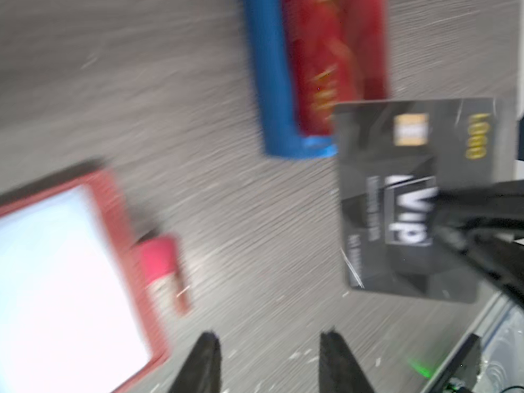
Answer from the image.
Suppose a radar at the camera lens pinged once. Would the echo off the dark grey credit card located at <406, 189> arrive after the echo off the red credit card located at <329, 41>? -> no
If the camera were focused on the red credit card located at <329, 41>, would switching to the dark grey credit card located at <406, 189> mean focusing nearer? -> yes
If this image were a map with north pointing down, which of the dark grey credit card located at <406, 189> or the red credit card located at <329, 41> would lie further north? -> the dark grey credit card
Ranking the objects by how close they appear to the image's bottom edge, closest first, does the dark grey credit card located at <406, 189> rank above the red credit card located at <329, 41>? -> yes
